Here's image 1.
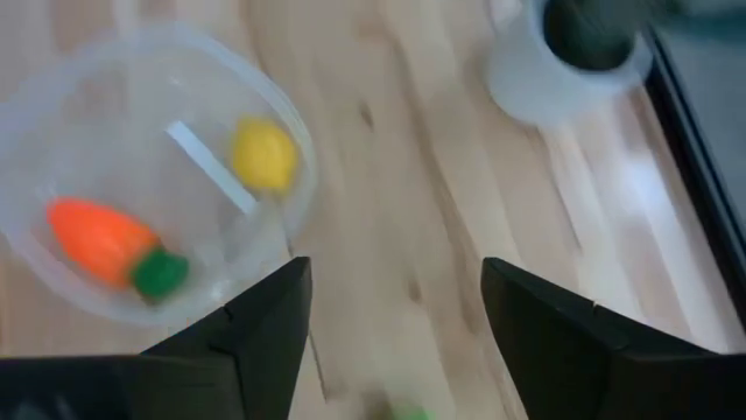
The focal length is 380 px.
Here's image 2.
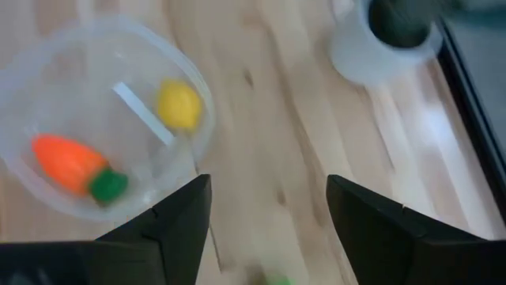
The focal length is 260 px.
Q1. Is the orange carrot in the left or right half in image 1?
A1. left

